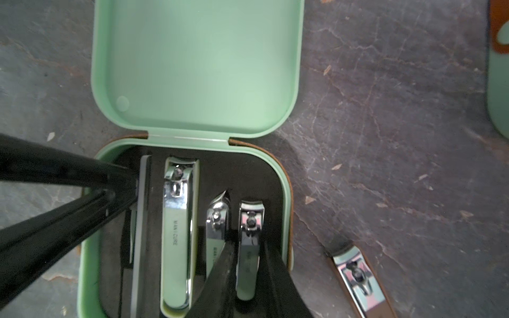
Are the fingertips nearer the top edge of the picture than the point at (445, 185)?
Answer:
Nope.
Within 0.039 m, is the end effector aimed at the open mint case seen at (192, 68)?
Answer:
Nope
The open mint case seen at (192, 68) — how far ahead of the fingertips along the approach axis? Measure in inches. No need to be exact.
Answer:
Around 2 in forward.
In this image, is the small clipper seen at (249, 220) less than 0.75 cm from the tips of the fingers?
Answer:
Nope
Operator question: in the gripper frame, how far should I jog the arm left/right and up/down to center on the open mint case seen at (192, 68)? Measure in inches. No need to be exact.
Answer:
It's 1 in left and 3 in up.
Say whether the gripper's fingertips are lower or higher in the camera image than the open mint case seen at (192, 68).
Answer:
In the camera image, the gripper's fingertips appear lower than the open mint case seen at (192, 68).
